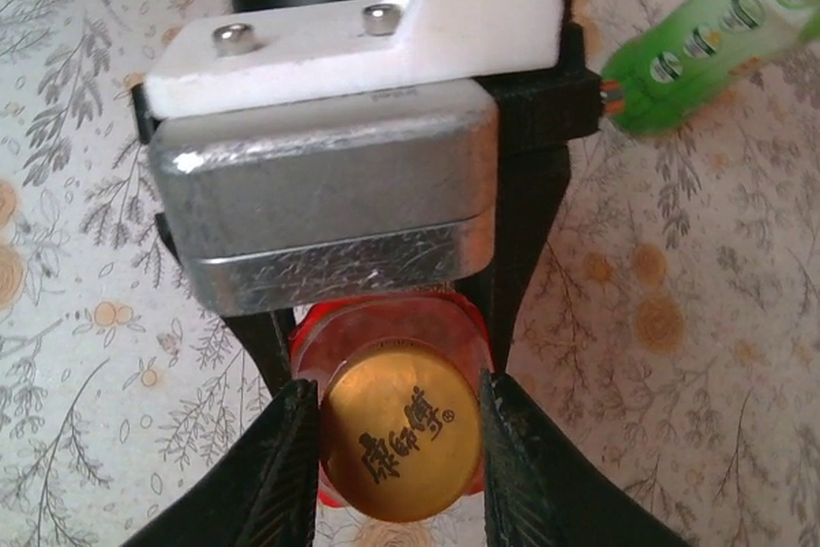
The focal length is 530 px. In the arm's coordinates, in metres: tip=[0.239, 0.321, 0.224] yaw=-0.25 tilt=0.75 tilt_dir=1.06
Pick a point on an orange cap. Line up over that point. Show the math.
Orange cap: at (403, 437)
Going straight down, the gripper lands at: (396, 402)
Gap right in the image ≈ -0.001 m
Gap up in the image ≈ -0.004 m
Image right, in the arm's axes = (cos(yaw), sin(yaw)) = (cos(-0.25), sin(-0.25)) = (0.969, -0.247)
Image up, in the arm's axes = (-sin(yaw), cos(yaw)) = (0.247, 0.969)
Move = gap right × image right + gap up × image up = -0.001 × (0.969, -0.247) + (-0.004) × (0.247, 0.969) = (-0.002, -0.004) m
Goal = tip + move = (0.239, 0.321) + (-0.002, -0.004) = (0.237, 0.317) m
Length of the move = √((-0.002)² + (-0.004)²) = 0.004 m
Lined up before moving (within 0.02 m)? 0.004 < 0.02, so yes
